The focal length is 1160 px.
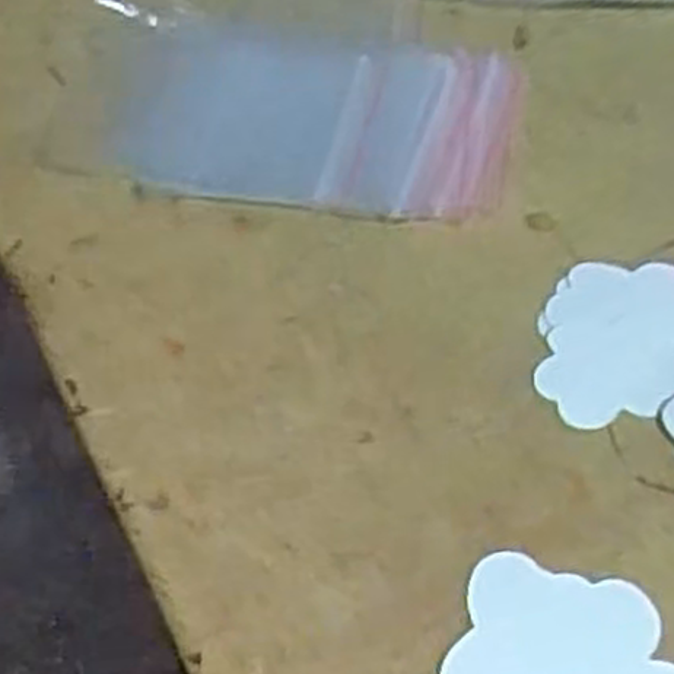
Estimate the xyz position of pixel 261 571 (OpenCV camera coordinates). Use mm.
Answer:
(-18, 57, 278)

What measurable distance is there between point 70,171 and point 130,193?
23 millimetres

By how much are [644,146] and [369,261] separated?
100mm

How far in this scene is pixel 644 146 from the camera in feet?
1.23

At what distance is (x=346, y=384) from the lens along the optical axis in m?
0.32

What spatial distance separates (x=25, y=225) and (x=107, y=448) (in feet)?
0.29

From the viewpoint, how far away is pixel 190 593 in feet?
0.90

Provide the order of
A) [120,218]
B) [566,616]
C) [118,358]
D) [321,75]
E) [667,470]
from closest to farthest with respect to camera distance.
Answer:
[566,616]
[667,470]
[118,358]
[120,218]
[321,75]

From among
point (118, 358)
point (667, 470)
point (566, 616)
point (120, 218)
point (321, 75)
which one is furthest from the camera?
point (321, 75)

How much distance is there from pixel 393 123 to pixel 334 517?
14.5 cm

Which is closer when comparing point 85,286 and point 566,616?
point 566,616

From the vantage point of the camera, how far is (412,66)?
39.6cm

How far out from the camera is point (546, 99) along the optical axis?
38.8 cm

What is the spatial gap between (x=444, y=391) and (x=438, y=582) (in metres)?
0.06

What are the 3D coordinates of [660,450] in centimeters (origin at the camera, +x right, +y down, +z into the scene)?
(8.3, 2.9, 29.7)

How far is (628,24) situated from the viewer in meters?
0.41

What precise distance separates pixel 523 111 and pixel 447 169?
0.04 meters

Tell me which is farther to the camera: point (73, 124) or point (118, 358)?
point (73, 124)

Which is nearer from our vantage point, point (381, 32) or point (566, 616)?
point (566, 616)

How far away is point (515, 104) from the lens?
383 millimetres

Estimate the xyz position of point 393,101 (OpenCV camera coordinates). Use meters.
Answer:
(0.018, -0.075, 0.385)

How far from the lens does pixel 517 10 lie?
416 millimetres

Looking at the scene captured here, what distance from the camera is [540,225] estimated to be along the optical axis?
0.35 meters
